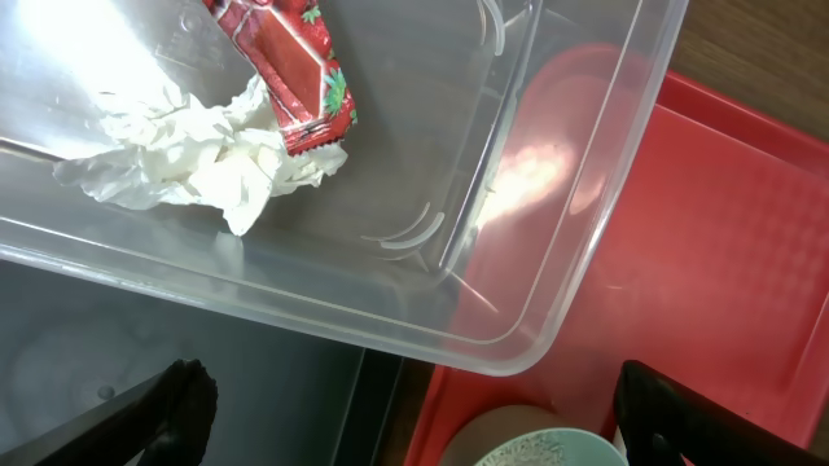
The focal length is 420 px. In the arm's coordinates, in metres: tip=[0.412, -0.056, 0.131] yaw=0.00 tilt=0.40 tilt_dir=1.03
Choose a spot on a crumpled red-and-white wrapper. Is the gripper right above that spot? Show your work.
Crumpled red-and-white wrapper: pixel (292, 65)
Going straight down, the gripper lands at: (385, 326)
Error right in the picture ≈ -0.030 m
Error up in the picture ≈ 0.092 m
Picture right, in the arm's axes = (cos(yaw), sin(yaw)) = (cos(0.00), sin(0.00)) = (1.000, 0.000)
Picture up, in the arm's axes = (-sin(yaw), cos(yaw)) = (0.000, 1.000)
Move = error right * picture right + error up * picture up = -0.030 * (1.000, 0.000) + 0.092 * (0.000, 1.000) = (-0.030, 0.092) m
New position = tip + move = (0.412, -0.056) + (-0.030, 0.092) = (0.382, 0.036) m
Length of the move = sqrt((-0.030)^2 + 0.092^2) = 0.097 m
Lined up (within 0.02 m)? 0.097 >= 0.02, so no
